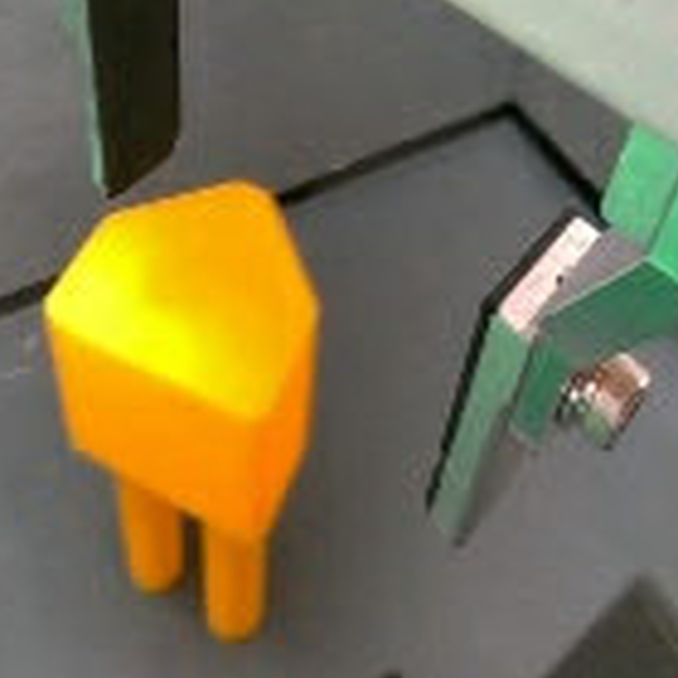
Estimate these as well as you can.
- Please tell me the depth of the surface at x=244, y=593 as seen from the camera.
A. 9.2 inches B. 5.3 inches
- A
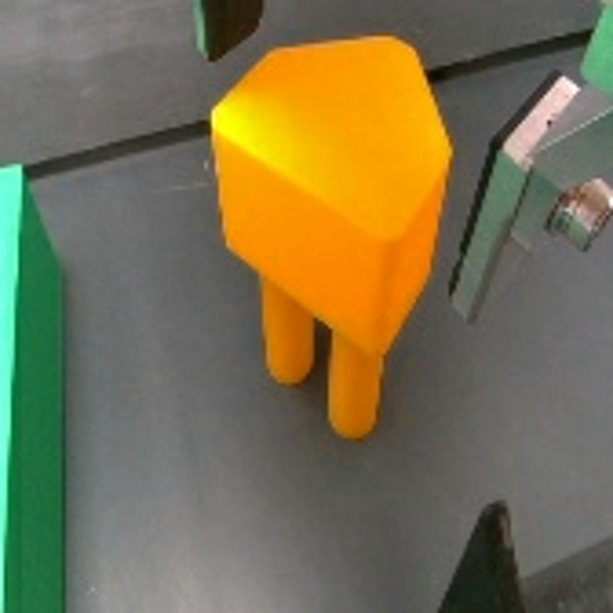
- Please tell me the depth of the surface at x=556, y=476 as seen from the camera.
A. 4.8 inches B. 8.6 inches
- B
